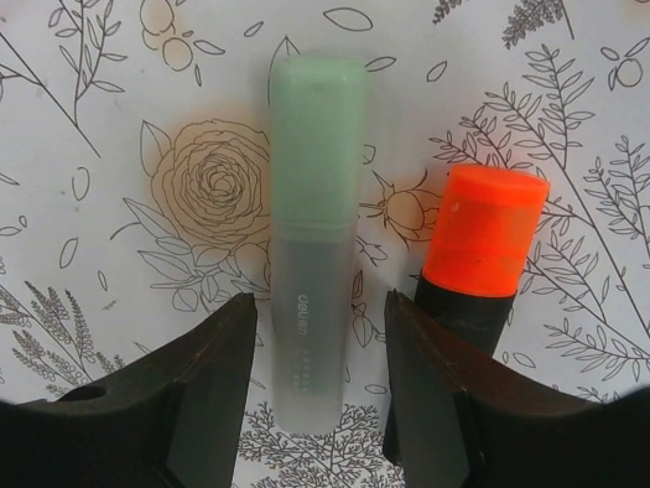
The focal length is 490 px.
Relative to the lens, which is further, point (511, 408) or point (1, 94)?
point (1, 94)

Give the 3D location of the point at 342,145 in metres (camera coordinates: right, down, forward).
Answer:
(0.004, -0.024, 0.118)

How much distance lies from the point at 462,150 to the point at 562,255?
45 mm

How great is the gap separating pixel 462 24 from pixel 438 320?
78 millimetres

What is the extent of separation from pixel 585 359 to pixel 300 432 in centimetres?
9.7

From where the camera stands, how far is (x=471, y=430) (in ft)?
0.210

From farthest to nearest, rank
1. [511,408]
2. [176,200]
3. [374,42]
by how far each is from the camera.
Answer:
[176,200] → [374,42] → [511,408]

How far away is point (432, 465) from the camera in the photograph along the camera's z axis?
8.6 cm

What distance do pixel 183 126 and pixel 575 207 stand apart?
0.113 meters

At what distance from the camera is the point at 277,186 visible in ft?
0.411

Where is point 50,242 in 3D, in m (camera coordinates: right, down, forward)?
(-0.087, -0.001, 0.153)

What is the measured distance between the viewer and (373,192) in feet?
0.460

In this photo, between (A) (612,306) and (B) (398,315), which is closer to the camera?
(B) (398,315)

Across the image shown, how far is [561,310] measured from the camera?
0.151 metres

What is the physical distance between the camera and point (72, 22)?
0.126m

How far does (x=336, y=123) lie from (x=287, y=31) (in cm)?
3.0

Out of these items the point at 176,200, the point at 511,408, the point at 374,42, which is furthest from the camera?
the point at 176,200

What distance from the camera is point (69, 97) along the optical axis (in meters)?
0.134

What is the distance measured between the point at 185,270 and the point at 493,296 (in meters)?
0.093

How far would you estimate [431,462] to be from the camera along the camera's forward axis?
8.8 centimetres

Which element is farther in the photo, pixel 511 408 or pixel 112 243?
pixel 112 243

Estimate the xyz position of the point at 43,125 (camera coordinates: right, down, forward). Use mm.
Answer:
(-81, -34, 138)

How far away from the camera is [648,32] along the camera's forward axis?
119 mm
